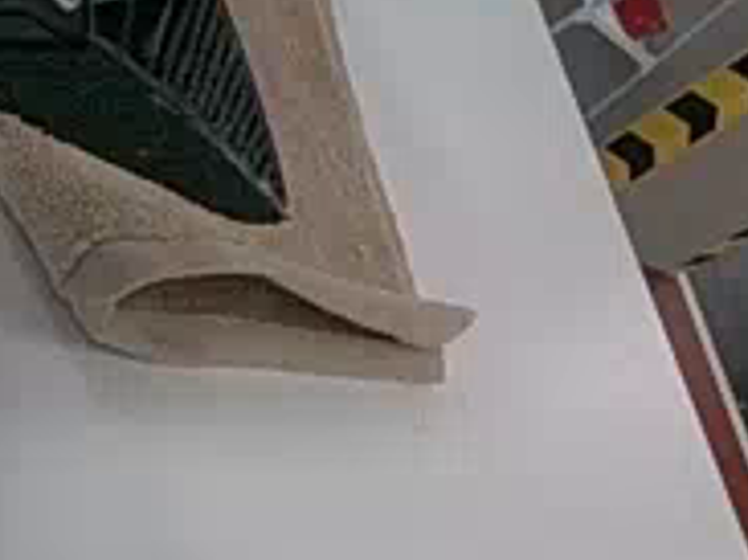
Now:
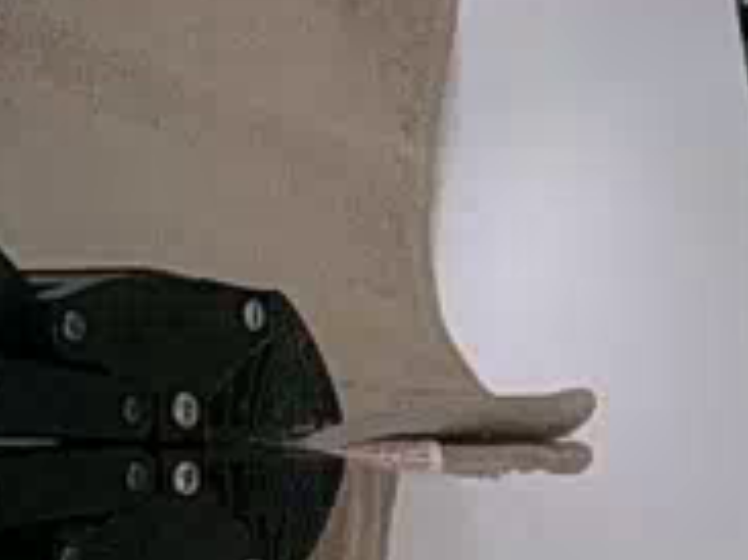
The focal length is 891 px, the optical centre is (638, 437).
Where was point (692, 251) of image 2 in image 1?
out of view
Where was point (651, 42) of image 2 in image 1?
out of view
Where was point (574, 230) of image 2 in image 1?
out of view
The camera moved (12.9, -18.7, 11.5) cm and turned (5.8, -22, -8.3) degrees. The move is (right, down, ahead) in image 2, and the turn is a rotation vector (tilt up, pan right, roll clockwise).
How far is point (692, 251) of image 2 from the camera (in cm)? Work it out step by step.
Same point in image 1: out of view, so can't triangulate
Depth by eye ≈ 50.9 cm
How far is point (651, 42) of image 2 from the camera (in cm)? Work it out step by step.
Same point in image 1: out of view, so can't triangulate
Depth by eye ≈ 55.8 cm
